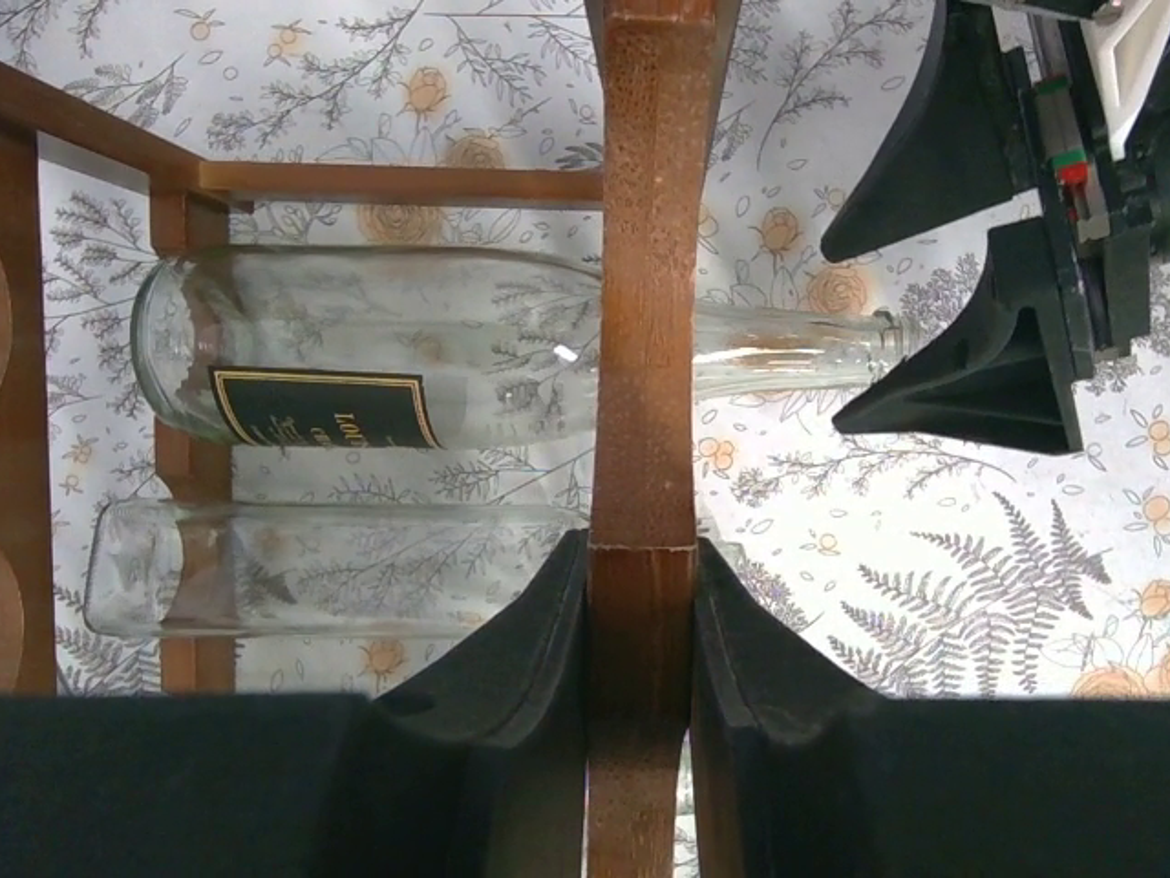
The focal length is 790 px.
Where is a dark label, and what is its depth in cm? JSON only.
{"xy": [289, 406], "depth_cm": 26.4}
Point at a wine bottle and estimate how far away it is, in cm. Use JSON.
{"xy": [306, 346], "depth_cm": 26.6}
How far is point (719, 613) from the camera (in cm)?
10.0
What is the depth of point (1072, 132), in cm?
18.2
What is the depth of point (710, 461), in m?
0.370
